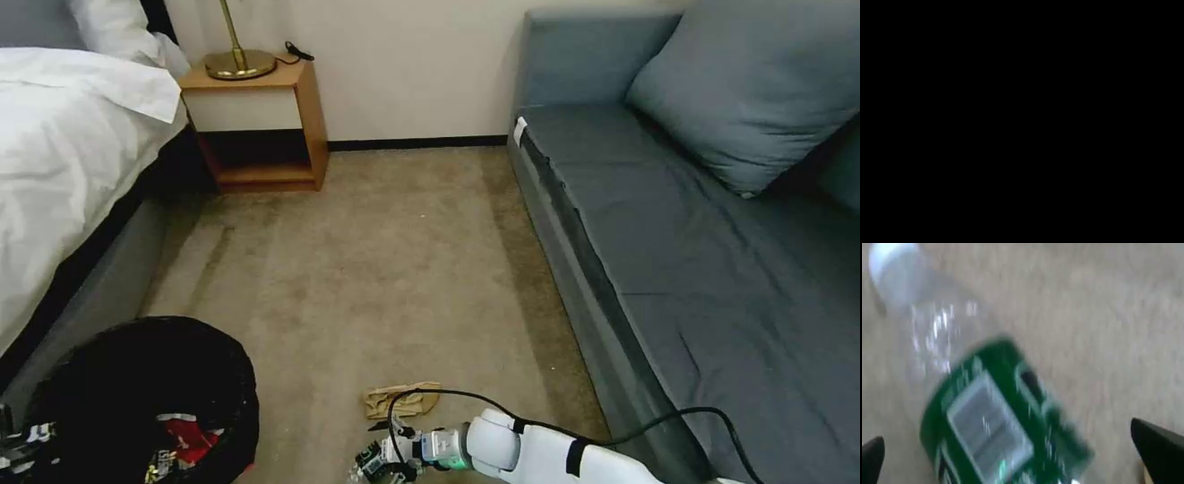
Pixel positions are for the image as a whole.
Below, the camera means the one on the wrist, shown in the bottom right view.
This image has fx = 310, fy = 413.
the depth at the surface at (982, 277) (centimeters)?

23 centimeters

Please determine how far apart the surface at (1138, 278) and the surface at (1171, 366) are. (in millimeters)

70 millimeters

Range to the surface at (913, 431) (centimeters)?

16 centimeters

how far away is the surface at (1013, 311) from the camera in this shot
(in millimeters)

226 millimeters

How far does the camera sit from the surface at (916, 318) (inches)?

7 inches

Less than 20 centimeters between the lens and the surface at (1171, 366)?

No

